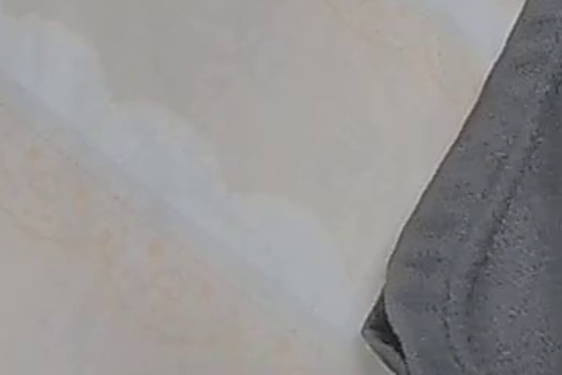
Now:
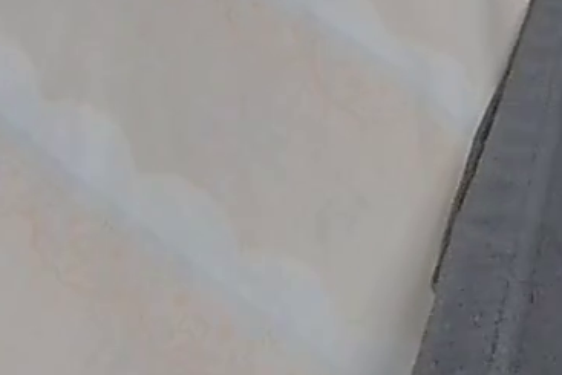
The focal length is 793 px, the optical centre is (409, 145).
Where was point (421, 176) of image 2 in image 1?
[445, 111]
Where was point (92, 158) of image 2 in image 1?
[60, 82]
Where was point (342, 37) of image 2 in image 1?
out of view
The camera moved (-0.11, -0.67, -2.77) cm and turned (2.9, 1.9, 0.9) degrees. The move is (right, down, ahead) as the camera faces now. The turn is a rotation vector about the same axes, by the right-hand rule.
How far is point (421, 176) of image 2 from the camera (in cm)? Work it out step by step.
Same point in image 1: (445, 111)
Lens distortion: small
Without the rotation = (445, 111) rotated by (-2.9, -1.9, -0.9) degrees = (418, 151)
Shift in y = 151 − 176 = -25 px
Pixels from centre = 151 − 145 = 6 px
Depth = (focal length × move down − pixels from centre × move ahead) ÷ shift = (793 × (-0.67) − 6 × (-2.77)) ÷ (-25) = (-531.31 − (-16.62)) ÷ (-25) = -514.69 ÷ (-25) = 20.6 cm
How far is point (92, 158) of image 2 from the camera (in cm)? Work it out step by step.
Same point in image 1: (60, 82)
Lens distortion: too large to triangulate
Estimated depth ≈ 17.3 cm
